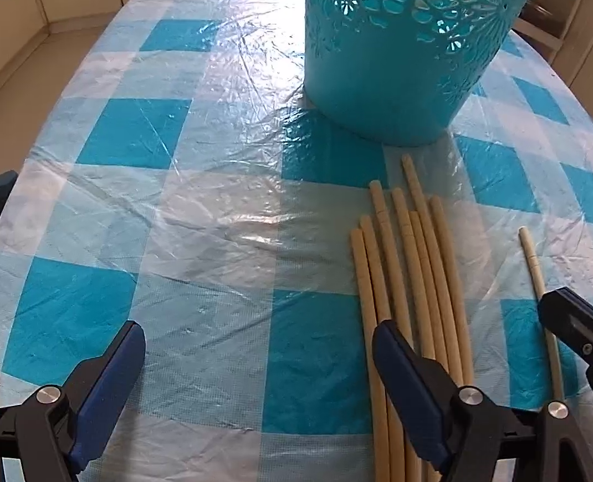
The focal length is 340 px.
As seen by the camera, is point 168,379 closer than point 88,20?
Yes

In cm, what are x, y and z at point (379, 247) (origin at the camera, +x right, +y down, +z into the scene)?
(3.8, 0.3, 15.2)

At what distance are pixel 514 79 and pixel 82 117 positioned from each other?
1.220ft

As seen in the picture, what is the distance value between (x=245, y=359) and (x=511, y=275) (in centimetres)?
13.8

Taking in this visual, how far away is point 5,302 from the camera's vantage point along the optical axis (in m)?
0.110

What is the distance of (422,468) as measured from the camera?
0.334ft

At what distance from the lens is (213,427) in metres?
0.106

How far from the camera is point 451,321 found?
0.434 feet

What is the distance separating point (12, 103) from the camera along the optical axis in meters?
0.763

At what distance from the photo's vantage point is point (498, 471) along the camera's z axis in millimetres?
103

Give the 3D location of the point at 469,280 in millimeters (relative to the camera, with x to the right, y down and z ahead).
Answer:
(84, 19, 149)

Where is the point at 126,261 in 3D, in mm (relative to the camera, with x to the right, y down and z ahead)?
(-72, 9, 132)

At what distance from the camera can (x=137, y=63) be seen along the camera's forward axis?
7.82 inches

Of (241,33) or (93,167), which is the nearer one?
(93,167)

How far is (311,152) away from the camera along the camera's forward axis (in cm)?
17.5

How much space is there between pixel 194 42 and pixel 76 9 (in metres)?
1.238

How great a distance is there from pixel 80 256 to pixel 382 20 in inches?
6.58

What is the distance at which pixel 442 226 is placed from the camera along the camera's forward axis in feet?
0.522

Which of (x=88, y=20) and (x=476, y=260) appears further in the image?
(x=88, y=20)

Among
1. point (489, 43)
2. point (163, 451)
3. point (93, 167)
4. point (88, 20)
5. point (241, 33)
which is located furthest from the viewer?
point (88, 20)

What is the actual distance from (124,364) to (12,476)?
0.269 ft

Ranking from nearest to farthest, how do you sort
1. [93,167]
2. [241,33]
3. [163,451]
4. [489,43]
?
[163,451]
[489,43]
[93,167]
[241,33]
